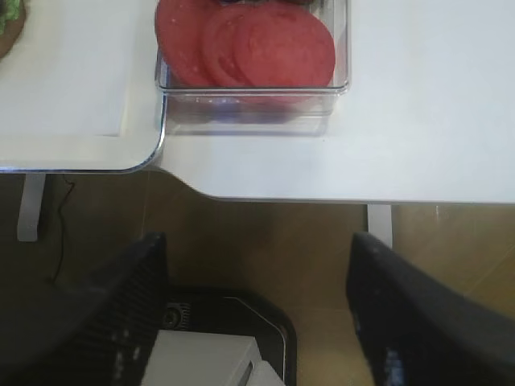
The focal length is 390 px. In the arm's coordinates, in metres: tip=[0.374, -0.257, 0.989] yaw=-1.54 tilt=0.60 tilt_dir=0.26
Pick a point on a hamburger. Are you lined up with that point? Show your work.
Hamburger: at (13, 14)
Where the gripper would land, going straight down: (309, 263)
Offset right in the picture ≈ -0.220 m
Offset up in the picture ≈ 0.195 m
Picture right, in the arm's axes = (cos(yaw), sin(yaw)) = (cos(-1.54), sin(-1.54)) = (0.031, -1.000)
Picture up, in the arm's axes = (-sin(yaw), cos(yaw)) = (1.000, 0.031)
Move = offset right × picture right + offset up × picture up = -0.220 × (0.031, -1.000) + 0.195 × (1.000, 0.031) = (0.188, 0.226) m
Target = tip + move = (0.374, -0.257) + (0.188, 0.226) = (0.562, -0.031) m
Distance to move = √(0.188² + 0.226²) = 0.294 m
Lined up (within 0.02 m)? 0.294 ≥ 0.02, so no
